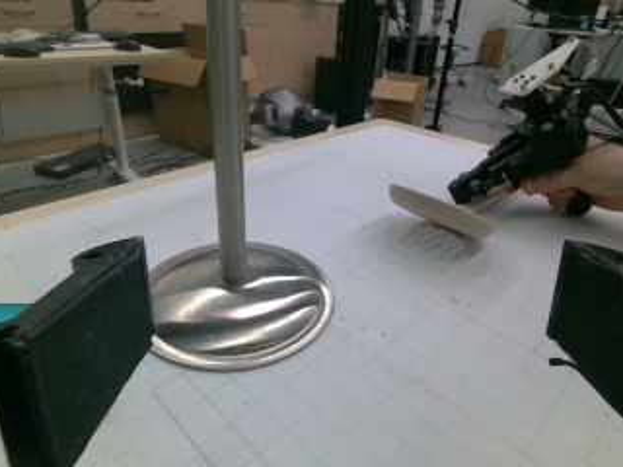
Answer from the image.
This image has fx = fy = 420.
The scene depth at pixel <520, 201> is 50.2 cm.
Of pixel <339, 263> and pixel <172, 125>, the more remote from the camera is pixel <172, 125>.
The camera's distance to pixel <622, 24> comes out to 340.4 cm.
The distance between the lens and pixel <551, 283> is 35.7 cm.
In this image, the depth of pixel <400, 370> is roughly 26.4 cm.
Looking through the camera, pixel <452, 314> is about 31.4 cm away.
